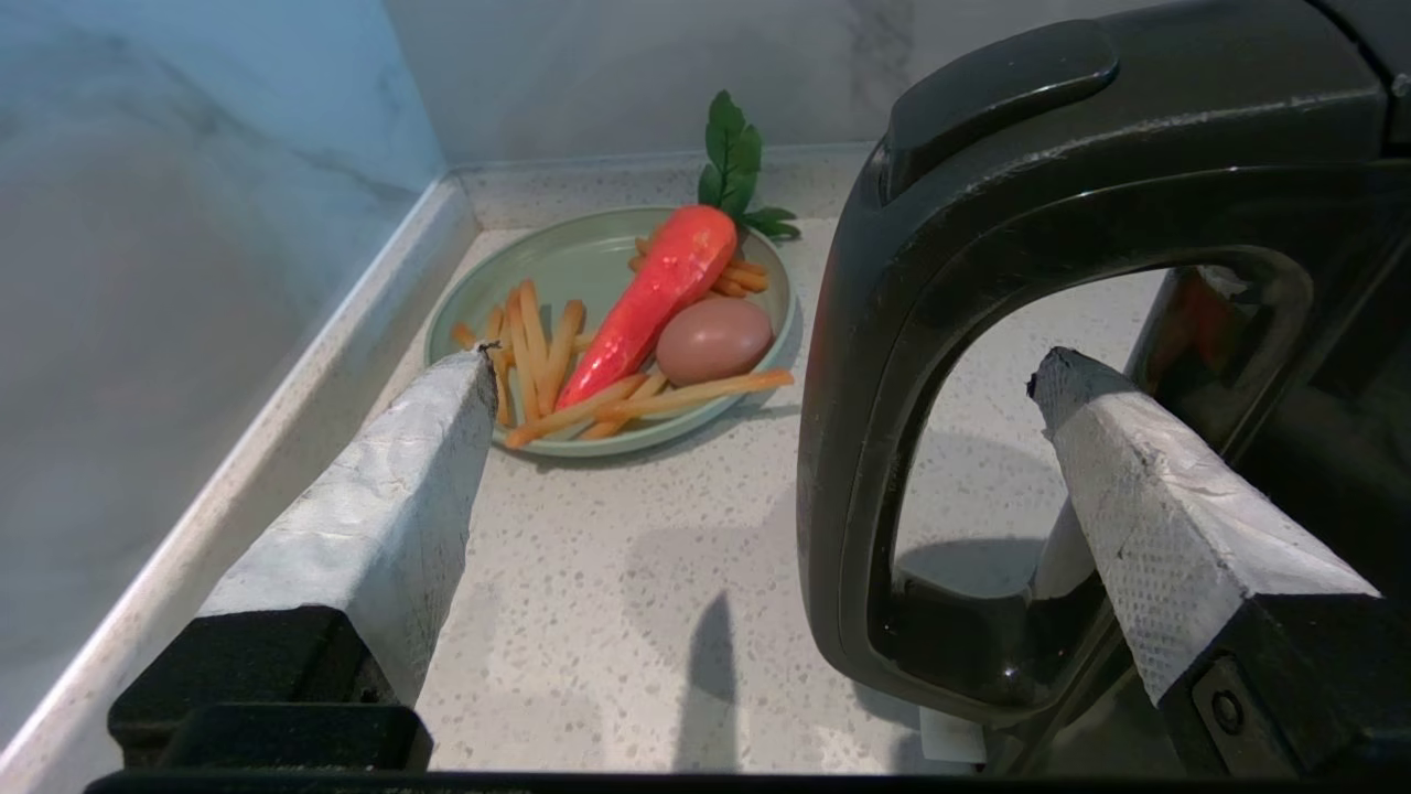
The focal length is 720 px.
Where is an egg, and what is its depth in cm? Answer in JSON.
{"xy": [712, 343], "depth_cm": 34.3}
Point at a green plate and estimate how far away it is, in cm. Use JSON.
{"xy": [575, 255], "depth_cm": 45.2}
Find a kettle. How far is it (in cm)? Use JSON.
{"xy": [1173, 136], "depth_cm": 8.3}
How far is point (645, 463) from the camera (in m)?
0.343
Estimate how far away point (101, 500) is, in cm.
25.9
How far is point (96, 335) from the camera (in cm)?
25.8
